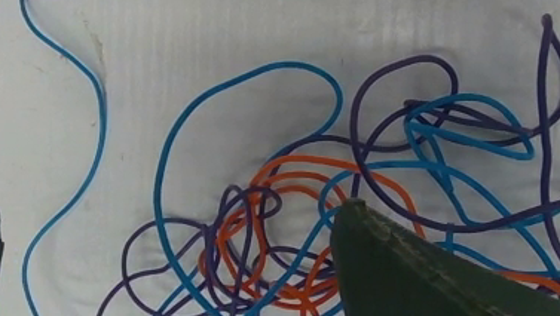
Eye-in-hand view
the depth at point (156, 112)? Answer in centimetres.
23.3 centimetres
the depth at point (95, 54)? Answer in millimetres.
236 millimetres
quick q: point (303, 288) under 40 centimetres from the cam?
Yes
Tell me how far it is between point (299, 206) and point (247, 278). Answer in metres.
0.034 metres
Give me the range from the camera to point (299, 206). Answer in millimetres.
224 millimetres
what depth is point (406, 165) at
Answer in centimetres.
21.0 centimetres
